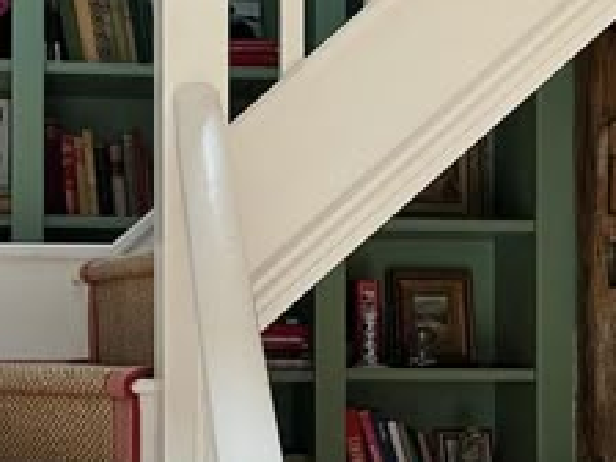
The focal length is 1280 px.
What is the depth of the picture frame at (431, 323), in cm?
309.6
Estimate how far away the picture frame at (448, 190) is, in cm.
306.8
